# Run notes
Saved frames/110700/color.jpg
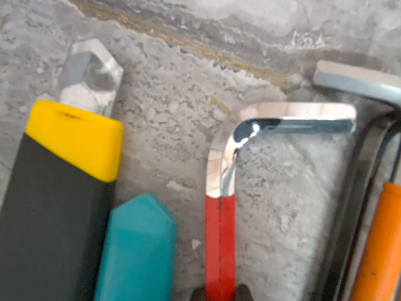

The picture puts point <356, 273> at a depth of 84 mm.
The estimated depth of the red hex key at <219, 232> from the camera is 87 mm.
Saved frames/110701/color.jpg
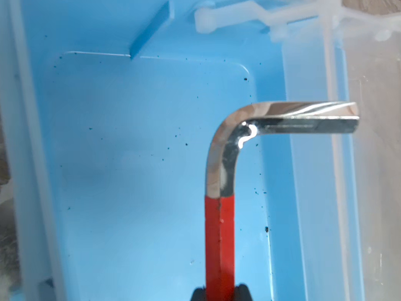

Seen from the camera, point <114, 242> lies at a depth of 147 mm.
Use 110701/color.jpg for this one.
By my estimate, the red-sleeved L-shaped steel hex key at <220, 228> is 84 mm from the camera.
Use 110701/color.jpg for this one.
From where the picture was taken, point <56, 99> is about 136 mm away.
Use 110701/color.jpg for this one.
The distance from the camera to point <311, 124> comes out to 83 mm.
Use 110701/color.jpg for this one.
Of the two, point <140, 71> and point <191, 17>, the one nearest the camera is point <191, 17>.
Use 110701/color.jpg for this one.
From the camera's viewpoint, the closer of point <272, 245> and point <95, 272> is point <95, 272>.
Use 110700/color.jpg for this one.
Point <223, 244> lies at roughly 87 mm from the camera.
